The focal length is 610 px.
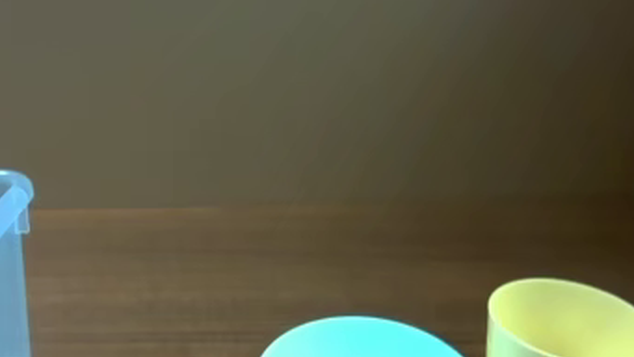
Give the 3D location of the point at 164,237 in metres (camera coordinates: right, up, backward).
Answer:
(-0.146, -0.056, -0.560)

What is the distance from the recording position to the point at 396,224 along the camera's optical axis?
0.61 meters

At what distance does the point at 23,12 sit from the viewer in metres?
0.53

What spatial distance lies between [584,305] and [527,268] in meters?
0.19

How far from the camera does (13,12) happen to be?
528 mm

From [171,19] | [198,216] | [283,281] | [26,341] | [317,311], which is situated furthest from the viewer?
[198,216]

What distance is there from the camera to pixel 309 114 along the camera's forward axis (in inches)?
24.20

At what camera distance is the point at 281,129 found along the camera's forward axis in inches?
24.24

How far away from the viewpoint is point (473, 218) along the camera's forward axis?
2.058ft

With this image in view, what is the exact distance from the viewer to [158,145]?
23.59 inches

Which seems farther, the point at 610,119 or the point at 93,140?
the point at 610,119

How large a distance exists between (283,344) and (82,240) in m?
0.29

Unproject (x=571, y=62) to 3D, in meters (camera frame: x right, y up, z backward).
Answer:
(0.251, 0.115, -0.641)

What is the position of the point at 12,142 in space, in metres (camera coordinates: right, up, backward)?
(-0.304, 0.037, -0.571)

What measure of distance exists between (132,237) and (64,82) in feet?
0.53

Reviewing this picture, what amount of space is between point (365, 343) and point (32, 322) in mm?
246

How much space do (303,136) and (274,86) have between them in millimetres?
61

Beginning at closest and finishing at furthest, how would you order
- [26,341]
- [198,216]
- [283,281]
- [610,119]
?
[26,341] → [283,281] → [198,216] → [610,119]

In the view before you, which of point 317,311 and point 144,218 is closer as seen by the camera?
point 317,311

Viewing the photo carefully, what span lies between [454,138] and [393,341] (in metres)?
0.33

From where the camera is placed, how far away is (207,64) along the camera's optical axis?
57.7 cm

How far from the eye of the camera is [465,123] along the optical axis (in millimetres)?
648

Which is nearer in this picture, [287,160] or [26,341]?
[26,341]
